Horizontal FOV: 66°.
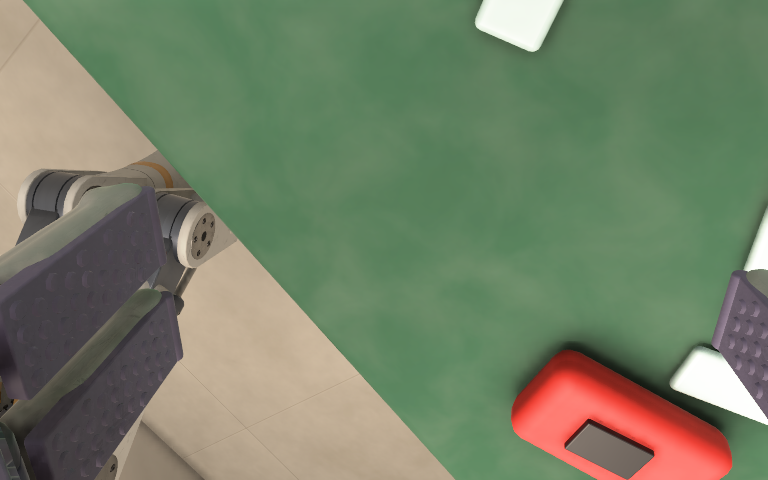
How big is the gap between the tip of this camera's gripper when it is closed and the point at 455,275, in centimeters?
17.0

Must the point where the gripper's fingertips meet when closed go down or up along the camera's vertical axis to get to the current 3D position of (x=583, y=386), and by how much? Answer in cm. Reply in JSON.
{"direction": "down", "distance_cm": 5.8}

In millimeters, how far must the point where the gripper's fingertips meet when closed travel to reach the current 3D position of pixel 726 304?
60

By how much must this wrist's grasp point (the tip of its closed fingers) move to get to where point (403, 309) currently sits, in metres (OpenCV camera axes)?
(-0.001, 0.026, 0.185)

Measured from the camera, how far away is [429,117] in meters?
0.263

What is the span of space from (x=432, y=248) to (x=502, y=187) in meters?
0.048

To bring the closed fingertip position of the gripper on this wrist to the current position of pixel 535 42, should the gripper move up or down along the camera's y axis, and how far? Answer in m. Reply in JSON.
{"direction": "up", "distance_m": 0.088}

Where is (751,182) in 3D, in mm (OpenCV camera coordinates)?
(151, -24, 245)

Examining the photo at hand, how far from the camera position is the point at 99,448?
0.111m

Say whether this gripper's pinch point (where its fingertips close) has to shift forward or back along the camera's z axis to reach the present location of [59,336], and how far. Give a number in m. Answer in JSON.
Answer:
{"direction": "back", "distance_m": 0.033}

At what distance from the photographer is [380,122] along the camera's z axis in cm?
26.9

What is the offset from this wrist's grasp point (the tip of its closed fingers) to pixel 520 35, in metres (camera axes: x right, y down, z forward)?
(0.042, -0.090, 0.099)

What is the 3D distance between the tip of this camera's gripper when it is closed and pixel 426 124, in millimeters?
147

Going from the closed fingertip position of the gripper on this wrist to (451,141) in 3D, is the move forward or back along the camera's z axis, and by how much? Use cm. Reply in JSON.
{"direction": "forward", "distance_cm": 13.4}

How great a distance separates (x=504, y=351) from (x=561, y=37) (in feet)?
0.527

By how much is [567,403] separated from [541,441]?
3.0 cm

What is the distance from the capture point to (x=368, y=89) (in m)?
0.263

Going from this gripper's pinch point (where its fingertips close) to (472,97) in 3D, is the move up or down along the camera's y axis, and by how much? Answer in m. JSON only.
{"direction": "up", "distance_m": 0.072}

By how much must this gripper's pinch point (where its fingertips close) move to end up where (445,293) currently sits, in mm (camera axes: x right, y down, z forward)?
(20, 16, 174)

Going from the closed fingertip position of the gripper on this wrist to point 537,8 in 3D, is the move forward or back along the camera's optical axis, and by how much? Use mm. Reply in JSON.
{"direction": "forward", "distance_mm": 93}
